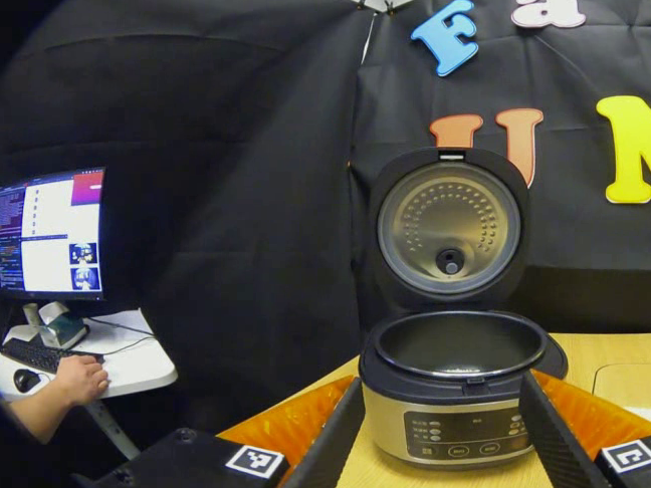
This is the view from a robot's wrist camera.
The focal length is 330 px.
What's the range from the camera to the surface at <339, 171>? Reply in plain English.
0.962 meters, roughly.
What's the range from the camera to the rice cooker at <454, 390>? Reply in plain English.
0.211 meters, roughly.
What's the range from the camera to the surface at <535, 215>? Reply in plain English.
0.577 meters, roughly.
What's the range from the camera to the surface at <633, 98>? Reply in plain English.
0.363 meters, roughly.
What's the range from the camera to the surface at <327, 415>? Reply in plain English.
0.110 meters, roughly.
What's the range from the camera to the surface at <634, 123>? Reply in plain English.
0.374 meters, roughly.
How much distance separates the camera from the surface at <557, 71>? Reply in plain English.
Close to 0.511 meters.
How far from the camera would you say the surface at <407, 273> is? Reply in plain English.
Close to 0.420 meters.
